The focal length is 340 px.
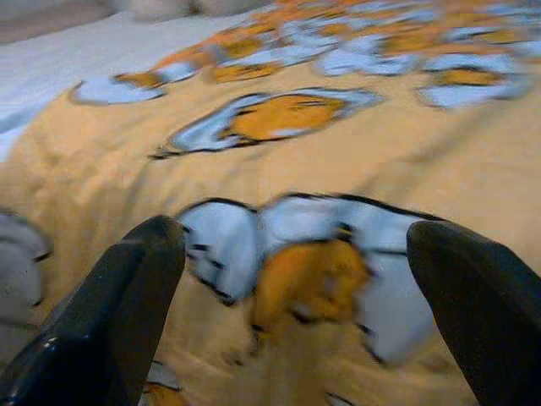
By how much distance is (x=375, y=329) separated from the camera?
12.86 inches

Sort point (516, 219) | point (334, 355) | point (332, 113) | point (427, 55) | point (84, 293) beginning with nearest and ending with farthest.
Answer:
point (84, 293)
point (516, 219)
point (334, 355)
point (332, 113)
point (427, 55)

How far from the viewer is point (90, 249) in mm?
402

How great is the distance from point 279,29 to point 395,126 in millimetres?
647

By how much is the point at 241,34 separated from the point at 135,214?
681 millimetres

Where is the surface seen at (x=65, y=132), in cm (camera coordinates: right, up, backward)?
(-27.2, 9.1, -45.4)

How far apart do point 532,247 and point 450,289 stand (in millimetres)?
265

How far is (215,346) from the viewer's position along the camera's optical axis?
15.07 inches

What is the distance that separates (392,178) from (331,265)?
102 mm

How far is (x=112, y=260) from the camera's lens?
7.1 cm

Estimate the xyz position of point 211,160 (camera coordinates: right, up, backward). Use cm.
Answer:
(-6.6, 4.6, -39.2)

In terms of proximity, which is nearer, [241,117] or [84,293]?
[84,293]

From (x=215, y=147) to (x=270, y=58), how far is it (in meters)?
0.35

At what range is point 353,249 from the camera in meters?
0.32

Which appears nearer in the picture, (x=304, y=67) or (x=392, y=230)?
(x=392, y=230)

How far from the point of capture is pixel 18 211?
1.392 feet

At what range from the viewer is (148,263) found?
0.07 meters

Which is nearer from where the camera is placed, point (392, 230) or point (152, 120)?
point (392, 230)

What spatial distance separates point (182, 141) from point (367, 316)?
28.3 cm

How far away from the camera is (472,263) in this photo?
0.07m

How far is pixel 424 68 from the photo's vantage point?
53.6cm

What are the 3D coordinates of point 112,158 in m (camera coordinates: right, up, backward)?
(-0.187, 0.050, -0.406)

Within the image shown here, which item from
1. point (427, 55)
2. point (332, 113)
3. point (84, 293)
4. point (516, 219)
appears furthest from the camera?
point (427, 55)
